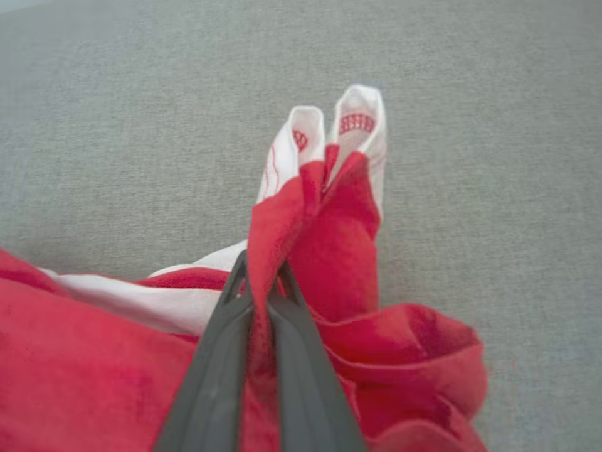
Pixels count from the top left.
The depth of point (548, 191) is 169 millimeters.
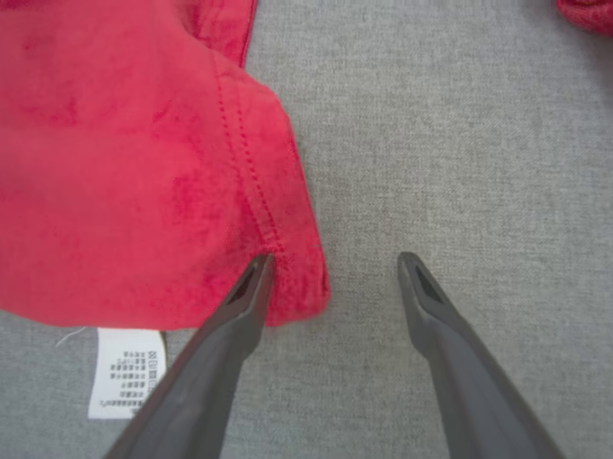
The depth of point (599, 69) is 102 millimeters.
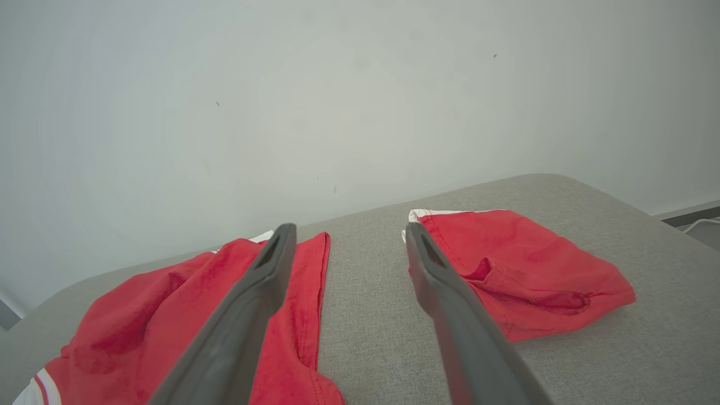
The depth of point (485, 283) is 211 millimeters.
